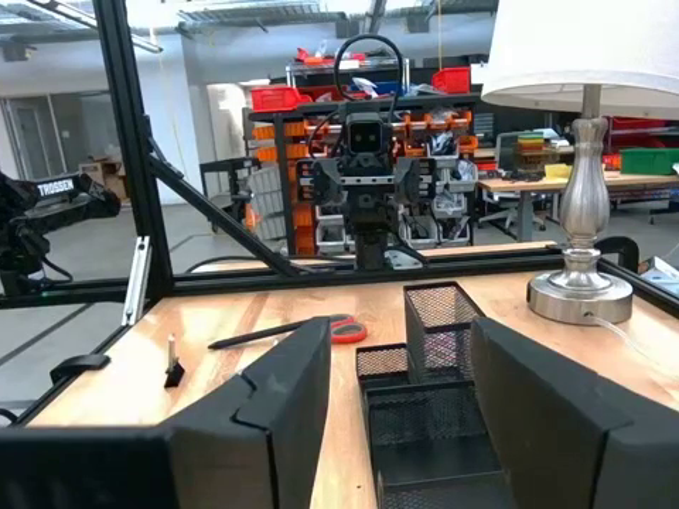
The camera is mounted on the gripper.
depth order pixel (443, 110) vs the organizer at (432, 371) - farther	pixel (443, 110)
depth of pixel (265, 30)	5.4 meters
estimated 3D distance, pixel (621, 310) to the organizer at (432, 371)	0.3 meters
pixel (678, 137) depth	3.8 meters
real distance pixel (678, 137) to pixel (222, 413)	4.8 meters
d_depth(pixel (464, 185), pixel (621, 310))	1.7 meters
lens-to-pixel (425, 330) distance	0.4 meters
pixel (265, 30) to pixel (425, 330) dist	5.8 meters
